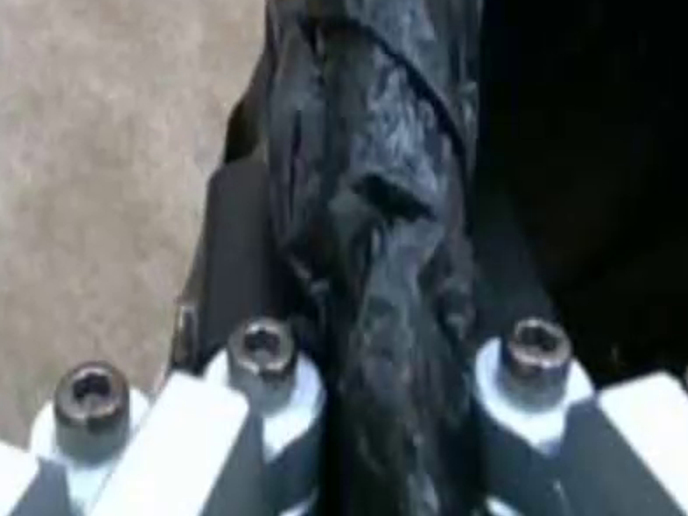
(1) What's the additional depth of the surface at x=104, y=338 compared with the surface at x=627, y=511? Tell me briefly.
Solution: 43.1 cm.
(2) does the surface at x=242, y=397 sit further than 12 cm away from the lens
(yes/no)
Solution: no
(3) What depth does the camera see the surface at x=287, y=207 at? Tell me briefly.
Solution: 10.8 cm or so.
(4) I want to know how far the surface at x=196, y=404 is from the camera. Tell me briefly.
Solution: About 8.6 cm from the camera.
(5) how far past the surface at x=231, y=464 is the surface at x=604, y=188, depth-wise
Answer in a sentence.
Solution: The gap is 14.3 cm.
